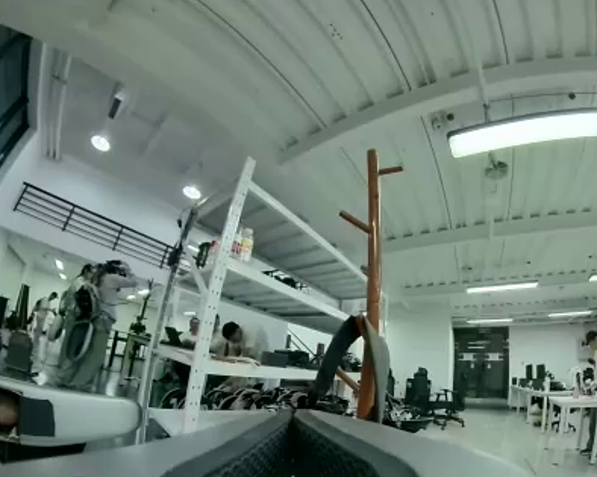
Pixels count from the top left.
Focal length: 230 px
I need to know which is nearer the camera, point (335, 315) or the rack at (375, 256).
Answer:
The rack at (375, 256)
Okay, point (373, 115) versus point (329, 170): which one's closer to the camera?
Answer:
Point (373, 115)
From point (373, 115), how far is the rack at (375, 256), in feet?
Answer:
4.9 feet
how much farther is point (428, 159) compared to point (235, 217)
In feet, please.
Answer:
3.3 feet
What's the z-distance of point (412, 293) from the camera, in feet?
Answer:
14.0 feet
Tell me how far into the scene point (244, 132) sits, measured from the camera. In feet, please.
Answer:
6.8 feet
